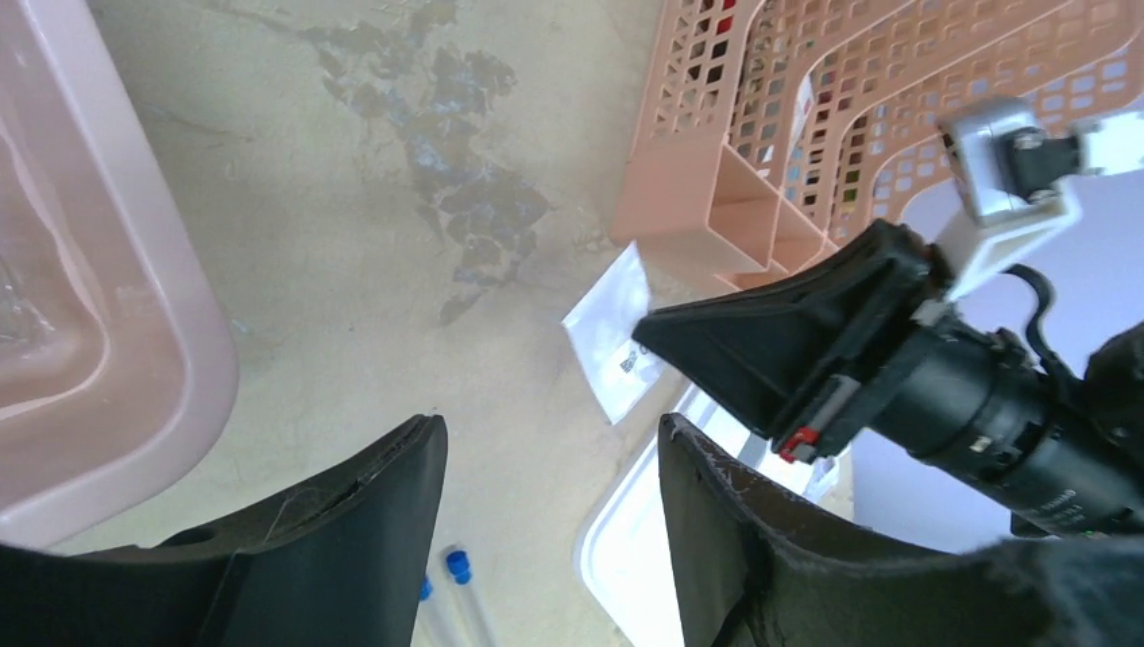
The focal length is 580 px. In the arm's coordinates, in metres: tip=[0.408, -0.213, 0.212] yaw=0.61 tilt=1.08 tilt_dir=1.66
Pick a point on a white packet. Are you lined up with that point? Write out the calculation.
White packet: pixel (621, 367)
Where the gripper would land if lowered straight down: (298, 388)
Gap right in the image ~ 0.111 m
Gap up in the image ~ 0.013 m
Image right, in the arm's axes = (cos(yaw), sin(yaw)) = (cos(0.61), sin(0.61)) = (0.820, 0.573)
Image up, in the arm's axes = (-sin(yaw), cos(yaw)) = (-0.573, 0.820)
Move = gap right * image right + gap up * image up = 0.111 * (0.820, 0.573) + 0.013 * (-0.573, 0.820) = (0.084, 0.074) m
New position = tip + move = (0.408, -0.213) + (0.084, 0.074) = (0.492, -0.139) m
Length of the move = sqrt(0.084**2 + 0.074**2) = 0.112 m
Lined up (within 0.02 m)? 0.112 >= 0.02, so no
